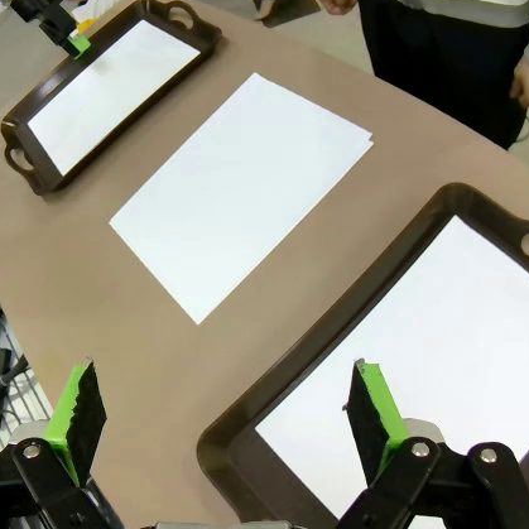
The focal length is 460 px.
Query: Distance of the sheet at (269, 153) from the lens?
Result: Somewhere near 0.565 metres.
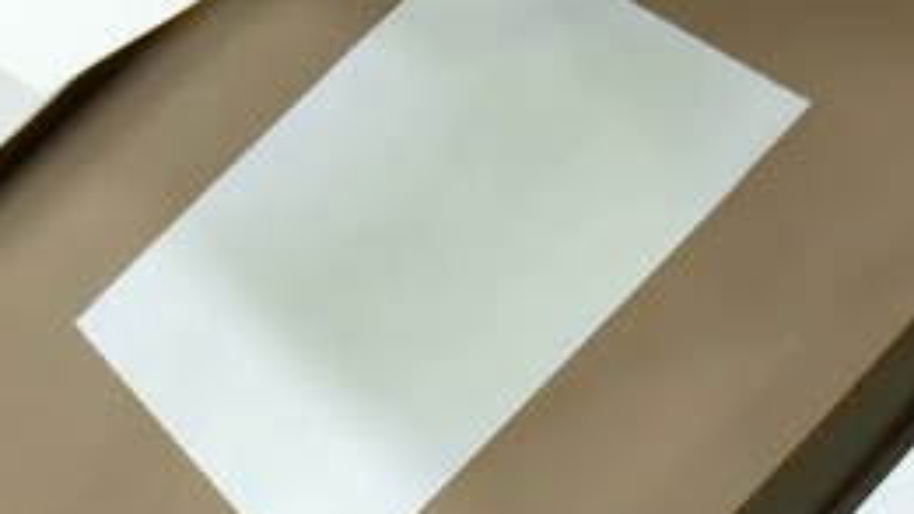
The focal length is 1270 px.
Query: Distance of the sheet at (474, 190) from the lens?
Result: Somewhere near 0.560 metres.
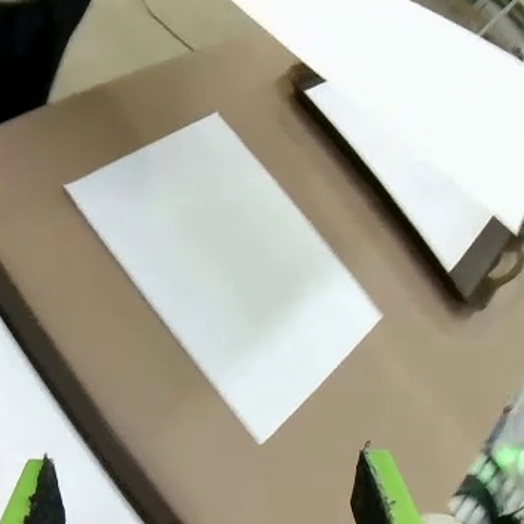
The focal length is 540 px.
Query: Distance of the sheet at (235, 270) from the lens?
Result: Somewhere near 0.518 metres.
